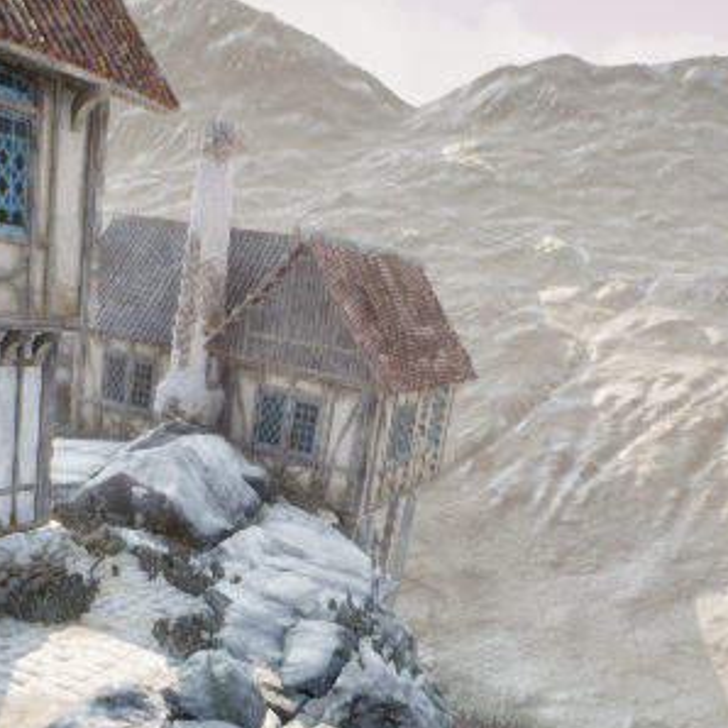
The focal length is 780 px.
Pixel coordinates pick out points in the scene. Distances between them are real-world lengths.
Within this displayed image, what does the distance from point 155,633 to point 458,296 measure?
57.9 m

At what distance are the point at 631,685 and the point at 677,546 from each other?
10.7 metres

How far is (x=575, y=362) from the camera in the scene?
5703 centimetres

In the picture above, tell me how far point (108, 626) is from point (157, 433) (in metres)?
6.50

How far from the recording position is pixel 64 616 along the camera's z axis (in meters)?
10.2

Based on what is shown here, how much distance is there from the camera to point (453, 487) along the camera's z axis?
141ft

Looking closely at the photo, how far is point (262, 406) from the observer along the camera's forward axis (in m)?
18.5

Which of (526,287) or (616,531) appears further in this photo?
(526,287)

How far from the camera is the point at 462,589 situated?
3596 cm

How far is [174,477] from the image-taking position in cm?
1431

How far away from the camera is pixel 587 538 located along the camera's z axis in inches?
1554

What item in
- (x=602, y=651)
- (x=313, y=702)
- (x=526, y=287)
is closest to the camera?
(x=313, y=702)

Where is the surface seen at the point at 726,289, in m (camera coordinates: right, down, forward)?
(30.04, -5.57, 69.09)

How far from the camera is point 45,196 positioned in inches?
389

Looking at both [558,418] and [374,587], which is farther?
[558,418]

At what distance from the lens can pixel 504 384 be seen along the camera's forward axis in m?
52.9

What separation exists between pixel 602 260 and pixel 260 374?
2513 inches

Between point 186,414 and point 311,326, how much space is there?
3645mm

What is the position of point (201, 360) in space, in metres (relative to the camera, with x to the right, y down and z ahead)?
(-3.87, 0.01, 18.52)

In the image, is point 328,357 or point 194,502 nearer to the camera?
point 194,502

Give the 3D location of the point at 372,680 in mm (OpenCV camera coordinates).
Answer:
(104, 4057, 9480)

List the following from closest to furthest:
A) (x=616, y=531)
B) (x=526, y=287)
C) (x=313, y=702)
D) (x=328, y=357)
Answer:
(x=313, y=702)
(x=328, y=357)
(x=616, y=531)
(x=526, y=287)

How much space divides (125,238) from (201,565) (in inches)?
491
